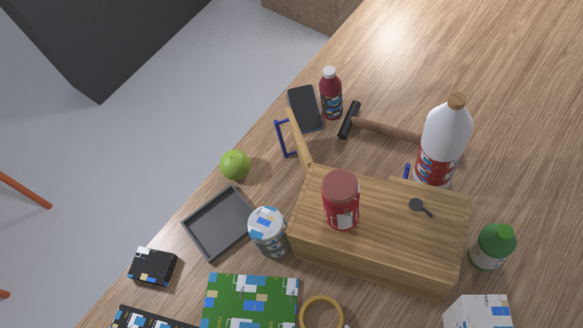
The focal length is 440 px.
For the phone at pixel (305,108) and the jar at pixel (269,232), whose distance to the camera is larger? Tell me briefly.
It's the phone.
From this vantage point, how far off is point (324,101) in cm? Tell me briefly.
About 109.2 cm from the camera.
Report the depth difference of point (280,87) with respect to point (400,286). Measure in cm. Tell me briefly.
Around 113.1 cm deeper.
